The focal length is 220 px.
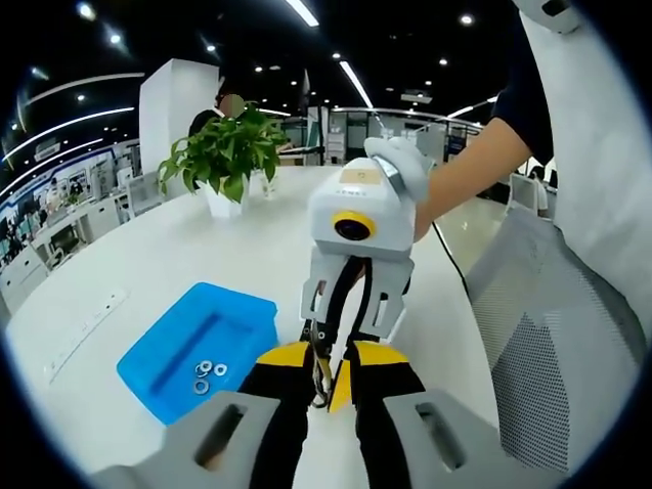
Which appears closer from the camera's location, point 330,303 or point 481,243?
point 330,303

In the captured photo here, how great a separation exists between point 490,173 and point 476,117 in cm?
669.2

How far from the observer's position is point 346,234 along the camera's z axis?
0.140 m

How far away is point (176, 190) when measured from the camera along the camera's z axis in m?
2.279

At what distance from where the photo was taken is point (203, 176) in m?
0.456

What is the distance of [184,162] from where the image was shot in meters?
0.459

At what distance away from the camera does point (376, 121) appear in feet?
16.701

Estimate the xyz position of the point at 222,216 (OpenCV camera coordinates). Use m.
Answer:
(-0.321, -0.087, 0.615)

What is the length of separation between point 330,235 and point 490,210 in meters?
5.074

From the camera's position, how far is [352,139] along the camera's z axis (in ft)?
17.796

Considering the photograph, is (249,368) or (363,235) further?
(249,368)

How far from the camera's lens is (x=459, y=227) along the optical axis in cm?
277.4

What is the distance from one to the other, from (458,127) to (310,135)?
530.8 centimetres

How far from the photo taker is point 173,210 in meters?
0.737

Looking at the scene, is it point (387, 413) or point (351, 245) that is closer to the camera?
point (387, 413)

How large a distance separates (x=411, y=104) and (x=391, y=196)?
20.720ft

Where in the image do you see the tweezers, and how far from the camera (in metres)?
[323, 369], 0.138 metres

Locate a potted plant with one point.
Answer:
[224, 164]

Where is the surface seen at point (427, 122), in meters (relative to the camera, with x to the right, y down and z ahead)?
(2.798, -3.409, 4.838)
